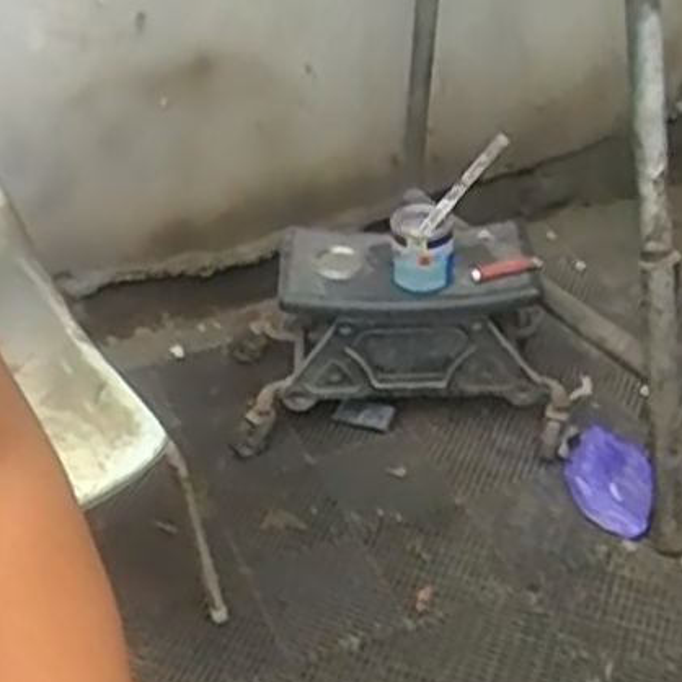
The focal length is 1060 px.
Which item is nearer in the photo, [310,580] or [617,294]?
[310,580]

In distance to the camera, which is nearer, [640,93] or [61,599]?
[61,599]

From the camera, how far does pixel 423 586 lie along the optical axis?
1730 millimetres

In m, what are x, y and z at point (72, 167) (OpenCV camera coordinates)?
(-0.595, -0.386, 2.300)

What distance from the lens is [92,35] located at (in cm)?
199.9

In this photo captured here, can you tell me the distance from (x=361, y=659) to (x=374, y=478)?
1.320 feet

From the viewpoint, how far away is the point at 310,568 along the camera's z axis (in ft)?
5.777

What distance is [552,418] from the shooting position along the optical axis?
1.945m

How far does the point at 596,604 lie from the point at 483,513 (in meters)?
0.245

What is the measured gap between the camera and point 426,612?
1.696 metres

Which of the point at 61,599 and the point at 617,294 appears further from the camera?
the point at 617,294

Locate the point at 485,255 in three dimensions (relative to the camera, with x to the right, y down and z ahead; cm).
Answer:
(24.9, -14.9, 187.3)

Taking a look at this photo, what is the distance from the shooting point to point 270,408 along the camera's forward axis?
1950 millimetres

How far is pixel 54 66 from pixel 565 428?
1264 millimetres

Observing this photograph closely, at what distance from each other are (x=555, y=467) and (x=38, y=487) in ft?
5.381

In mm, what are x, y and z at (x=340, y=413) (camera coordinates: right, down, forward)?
(-3, 136, 1993)

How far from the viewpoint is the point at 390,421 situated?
1.975 meters

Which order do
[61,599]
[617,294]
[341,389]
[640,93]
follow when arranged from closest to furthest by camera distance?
[61,599] → [640,93] → [341,389] → [617,294]

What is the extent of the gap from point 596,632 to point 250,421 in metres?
0.685

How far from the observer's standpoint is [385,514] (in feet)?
6.075

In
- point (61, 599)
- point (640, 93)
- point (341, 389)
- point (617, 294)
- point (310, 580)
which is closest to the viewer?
point (61, 599)

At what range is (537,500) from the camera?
1.897 m

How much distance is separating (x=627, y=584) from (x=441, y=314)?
1.736ft
